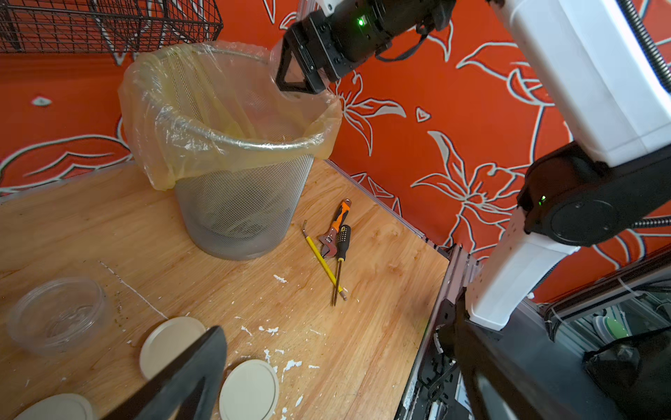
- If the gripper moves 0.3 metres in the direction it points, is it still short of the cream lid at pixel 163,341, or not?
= nope
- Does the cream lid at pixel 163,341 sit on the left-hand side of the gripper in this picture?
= yep
